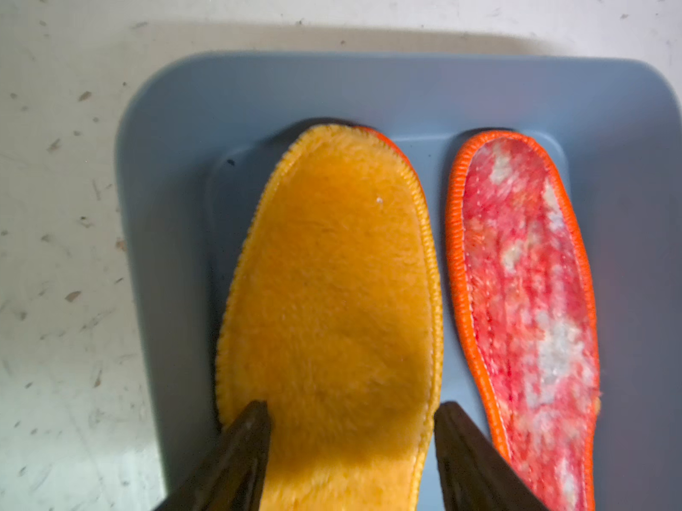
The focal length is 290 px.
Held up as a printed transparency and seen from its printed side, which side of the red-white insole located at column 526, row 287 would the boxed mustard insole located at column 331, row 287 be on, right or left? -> left
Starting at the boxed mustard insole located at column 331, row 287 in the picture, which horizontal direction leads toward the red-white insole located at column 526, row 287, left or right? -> right
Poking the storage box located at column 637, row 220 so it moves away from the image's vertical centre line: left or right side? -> left
